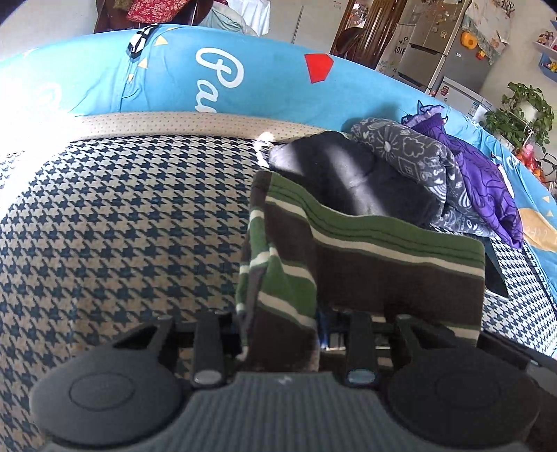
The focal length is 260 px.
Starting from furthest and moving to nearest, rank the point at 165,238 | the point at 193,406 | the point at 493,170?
the point at 493,170, the point at 165,238, the point at 193,406

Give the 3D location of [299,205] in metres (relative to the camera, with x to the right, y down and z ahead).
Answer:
(0.009, -0.022, 0.161)

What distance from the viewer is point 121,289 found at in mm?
198

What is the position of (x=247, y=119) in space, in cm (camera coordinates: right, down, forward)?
(-5.9, -19.6, 38.5)

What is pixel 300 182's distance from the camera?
0.33 metres

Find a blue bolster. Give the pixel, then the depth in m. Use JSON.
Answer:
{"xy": [167, 76], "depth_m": 0.319}

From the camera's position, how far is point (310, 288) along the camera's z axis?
0.13m

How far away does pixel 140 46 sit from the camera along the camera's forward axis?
0.28 m

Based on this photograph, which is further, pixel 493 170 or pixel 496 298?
pixel 493 170

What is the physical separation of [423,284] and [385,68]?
3179 mm

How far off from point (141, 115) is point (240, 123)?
0.531 feet

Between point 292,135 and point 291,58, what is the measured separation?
143mm

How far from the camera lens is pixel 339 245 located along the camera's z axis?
0.540ft

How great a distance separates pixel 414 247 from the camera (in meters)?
0.16

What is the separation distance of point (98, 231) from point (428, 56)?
8.380 feet

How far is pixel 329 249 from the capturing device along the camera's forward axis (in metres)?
0.16

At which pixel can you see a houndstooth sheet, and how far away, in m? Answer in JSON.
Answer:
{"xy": [122, 226], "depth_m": 0.235}

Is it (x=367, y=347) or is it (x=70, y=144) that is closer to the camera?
(x=367, y=347)

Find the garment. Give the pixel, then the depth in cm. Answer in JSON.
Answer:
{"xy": [383, 270], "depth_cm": 15.9}

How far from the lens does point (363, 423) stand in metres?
0.04
